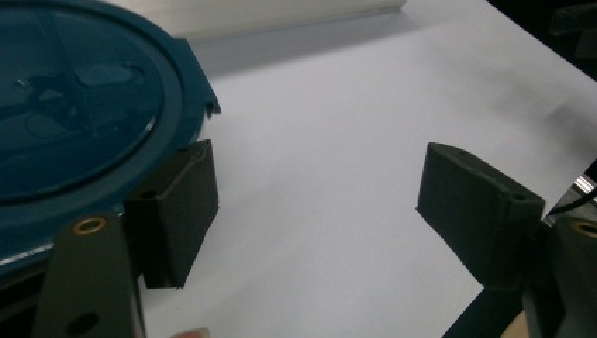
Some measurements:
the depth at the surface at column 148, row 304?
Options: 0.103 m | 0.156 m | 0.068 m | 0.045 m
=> 0.156 m
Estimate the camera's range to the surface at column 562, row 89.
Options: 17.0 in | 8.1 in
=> 17.0 in
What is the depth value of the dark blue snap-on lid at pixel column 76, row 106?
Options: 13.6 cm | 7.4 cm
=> 13.6 cm
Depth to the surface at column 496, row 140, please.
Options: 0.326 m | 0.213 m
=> 0.326 m
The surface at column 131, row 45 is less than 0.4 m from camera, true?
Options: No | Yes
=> Yes
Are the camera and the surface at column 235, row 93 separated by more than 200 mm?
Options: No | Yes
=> Yes
